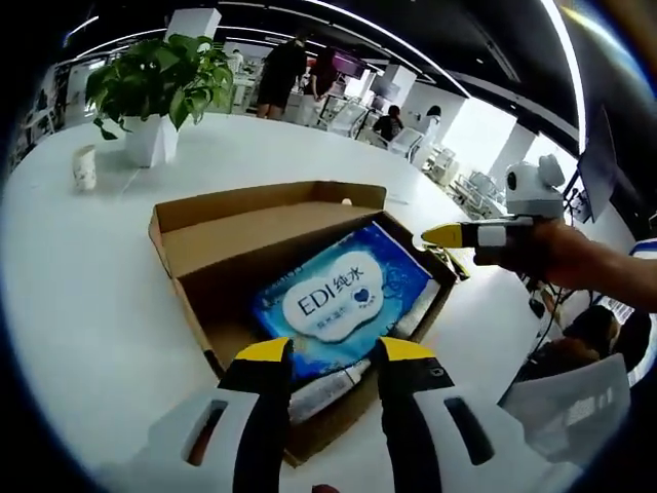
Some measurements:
more distant: the surface at (473, 123) or the surface at (252, 156): the surface at (473, 123)
spatial distance the surface at (252, 156) to the surface at (313, 187): 24 centimetres
the surface at (384, 120) to the surface at (499, 202) dist: 281 centimetres
distance the surface at (477, 121) to the surface at (477, 278): 575 centimetres
the surface at (313, 187) camera distance: 40 centimetres
measured depth of the surface at (477, 121): 398 centimetres
the surface at (477, 278) depth: 48 centimetres
camera depth of the surface at (499, 202): 341 centimetres
